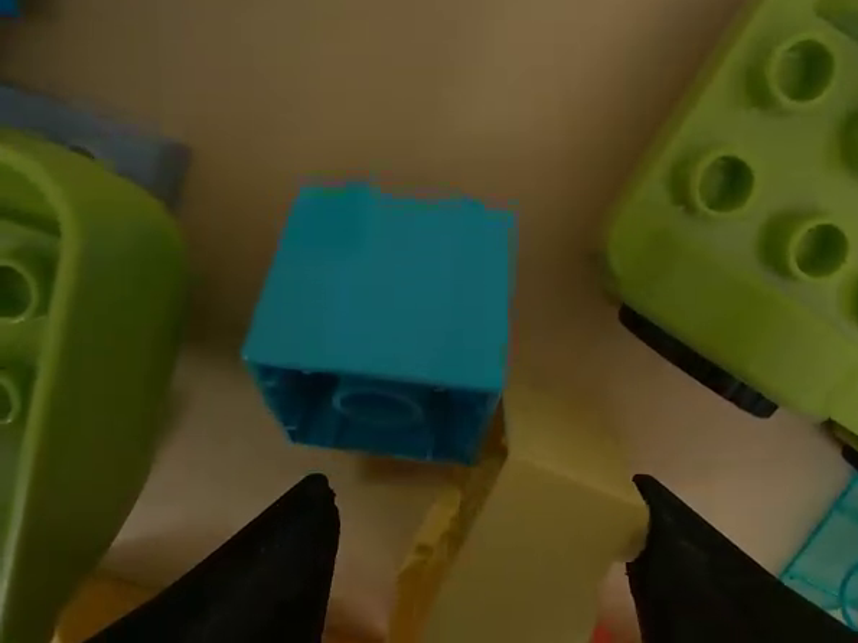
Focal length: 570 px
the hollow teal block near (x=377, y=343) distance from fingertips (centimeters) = 4.5
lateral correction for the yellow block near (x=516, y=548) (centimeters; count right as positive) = 0.5
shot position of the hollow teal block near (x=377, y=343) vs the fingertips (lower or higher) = higher
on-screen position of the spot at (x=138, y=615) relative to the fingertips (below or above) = below
